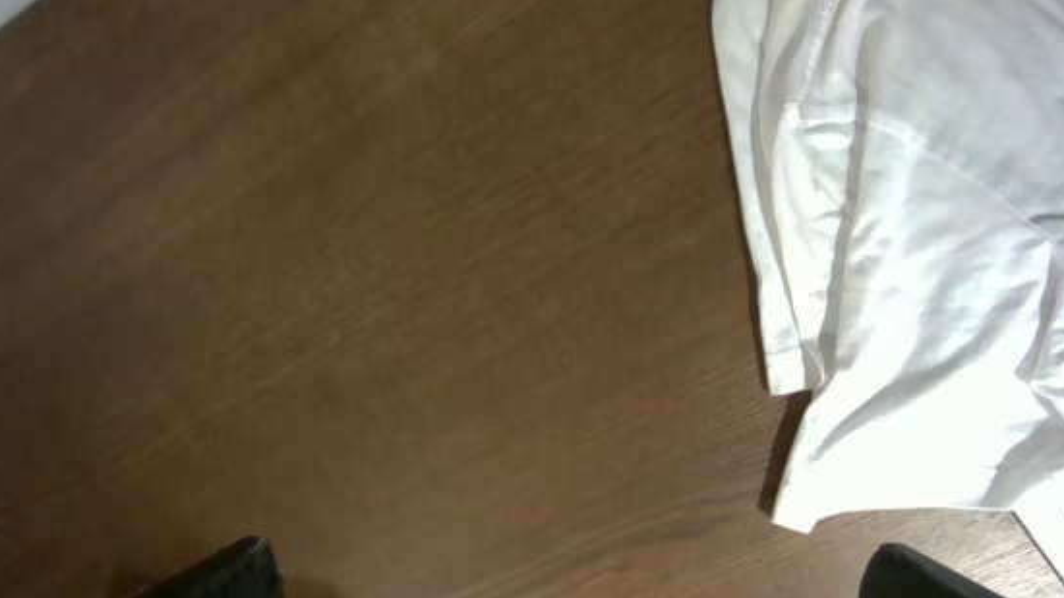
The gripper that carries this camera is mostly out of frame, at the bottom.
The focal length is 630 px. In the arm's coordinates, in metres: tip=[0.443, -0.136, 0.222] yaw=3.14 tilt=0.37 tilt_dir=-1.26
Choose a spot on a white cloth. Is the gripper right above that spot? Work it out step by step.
White cloth: pixel (966, 128)
Going straight down, the gripper lands at: (625, 375)
Error right in the picture ≈ 0.154 m
Error up in the picture ≈ 0.118 m
Picture right, in the arm's axes = (cos(yaw), sin(yaw)) = (cos(3.14), sin(3.14)) = (-1.000, 0.002)
Picture up, in the arm's axes = (-sin(yaw), cos(yaw)) = (-0.002, -1.000)
Move = error right × picture right + error up × picture up = 0.154 × (-1.000, 0.002) + 0.118 × (-0.002, -1.000) = (-0.154, -0.118) m
Goal = tip + move = (0.443, -0.136) + (-0.154, -0.118) = (0.289, -0.254) m
Distance to move = √((-0.154)² + (-0.118)²) = 0.194 m
Lined up (within 0.02 m)? 0.194 ≥ 0.02, so no
